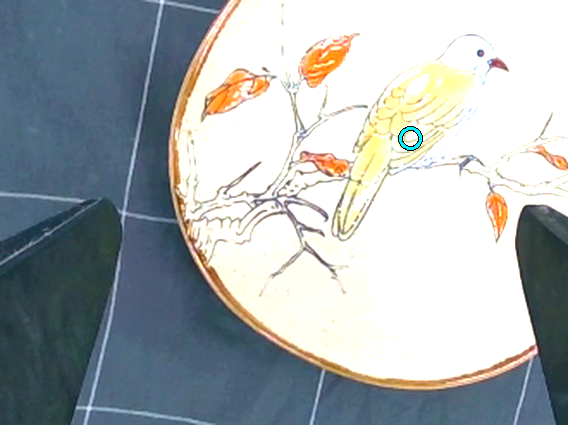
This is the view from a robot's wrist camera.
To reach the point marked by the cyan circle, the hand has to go right.
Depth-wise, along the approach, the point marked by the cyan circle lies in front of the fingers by 10.0 cm.
